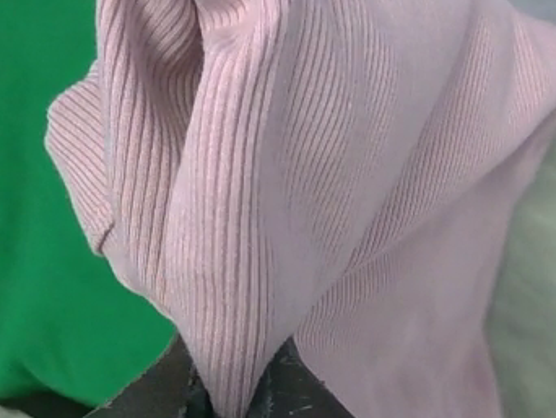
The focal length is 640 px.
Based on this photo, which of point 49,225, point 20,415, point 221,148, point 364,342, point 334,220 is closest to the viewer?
point 221,148

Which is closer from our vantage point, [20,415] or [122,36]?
[122,36]

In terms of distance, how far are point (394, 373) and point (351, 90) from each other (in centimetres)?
9.5

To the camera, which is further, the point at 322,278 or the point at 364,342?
the point at 364,342

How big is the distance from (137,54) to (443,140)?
8.3 cm

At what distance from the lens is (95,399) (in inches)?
9.91

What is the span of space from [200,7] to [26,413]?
24.2 cm

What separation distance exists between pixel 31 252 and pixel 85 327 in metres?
0.037

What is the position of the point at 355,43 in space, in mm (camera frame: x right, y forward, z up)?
(14, 121, 31)

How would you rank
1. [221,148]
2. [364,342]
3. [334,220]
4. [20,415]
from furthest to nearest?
[20,415] > [364,342] > [334,220] > [221,148]

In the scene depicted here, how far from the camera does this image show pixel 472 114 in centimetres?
16.7

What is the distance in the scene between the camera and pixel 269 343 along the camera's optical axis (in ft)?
0.347

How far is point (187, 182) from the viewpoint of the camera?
0.336 feet

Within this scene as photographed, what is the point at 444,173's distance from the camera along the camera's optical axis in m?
0.163

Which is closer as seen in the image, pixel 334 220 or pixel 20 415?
pixel 334 220

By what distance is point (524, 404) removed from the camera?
0.845ft

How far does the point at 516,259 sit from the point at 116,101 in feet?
0.680

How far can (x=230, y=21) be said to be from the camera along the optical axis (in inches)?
4.21

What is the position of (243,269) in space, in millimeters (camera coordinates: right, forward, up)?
(-6, 102, -10)

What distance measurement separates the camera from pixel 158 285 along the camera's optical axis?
112mm

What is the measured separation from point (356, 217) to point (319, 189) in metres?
0.016

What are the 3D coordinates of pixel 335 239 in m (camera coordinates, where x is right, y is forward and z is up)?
(0.012, 0.128, -0.006)

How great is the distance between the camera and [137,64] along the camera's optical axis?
0.110 m
